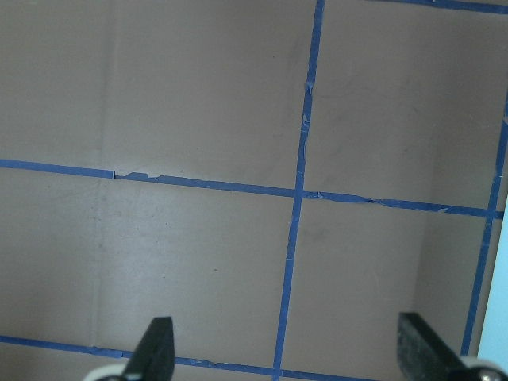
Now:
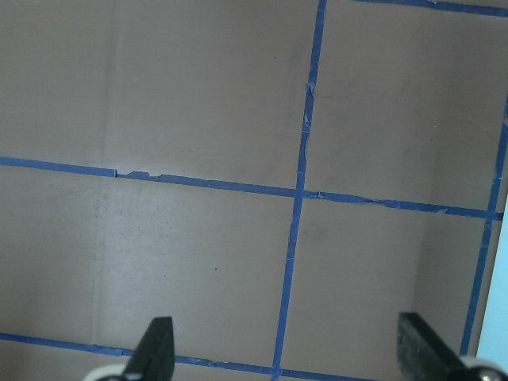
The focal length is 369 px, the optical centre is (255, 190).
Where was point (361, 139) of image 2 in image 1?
[360, 138]
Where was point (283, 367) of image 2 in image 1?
[284, 368]
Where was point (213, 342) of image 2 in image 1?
[213, 343]
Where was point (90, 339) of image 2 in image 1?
[90, 341]
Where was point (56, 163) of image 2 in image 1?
[54, 165]
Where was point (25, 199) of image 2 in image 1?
[23, 201]
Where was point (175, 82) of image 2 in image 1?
[173, 83]
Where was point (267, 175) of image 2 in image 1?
[266, 175]
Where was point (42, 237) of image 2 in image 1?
[41, 239]
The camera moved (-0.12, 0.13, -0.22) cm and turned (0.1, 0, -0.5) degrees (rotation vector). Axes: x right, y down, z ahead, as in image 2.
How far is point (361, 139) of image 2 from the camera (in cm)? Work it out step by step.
Same point in image 1: (360, 138)
Lens distortion: small
With the camera's turn undone = (360, 138) rotated by (-0.1, 0, 0.5) degrees = (360, 140)
Shift in x = 360 - 361 = -1 px, too small to triangulate
Estimated depth ≈ 45.1 cm
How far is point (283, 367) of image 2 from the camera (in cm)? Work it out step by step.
Same point in image 1: (284, 368)
Lens distortion: small
With the camera's turn undone = (284, 368) rotated by (-0.1, 0, 0.5) degrees = (282, 369)
Shift in y = 369 - 367 = 2 px, too small to triangulate
Estimated depth ≈ 49.0 cm
